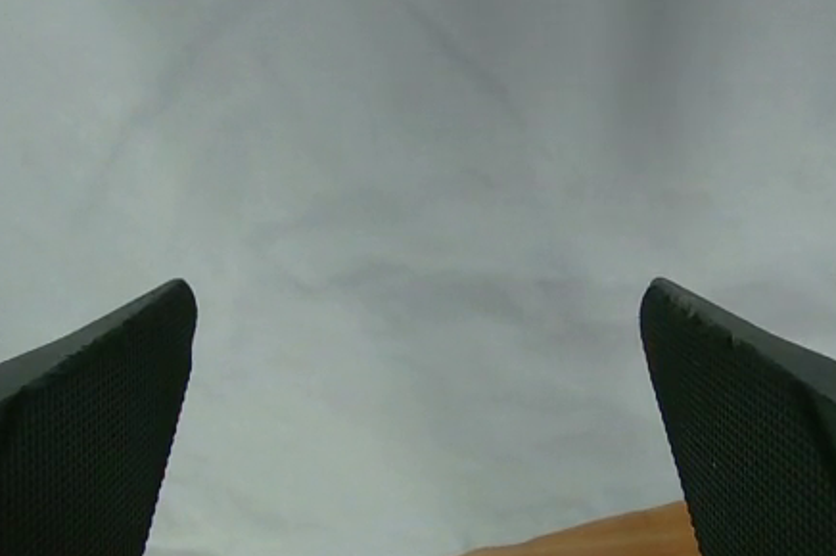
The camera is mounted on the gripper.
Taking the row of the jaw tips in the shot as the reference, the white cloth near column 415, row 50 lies above it.
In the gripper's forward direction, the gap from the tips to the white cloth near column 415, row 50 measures 0.08 metres.
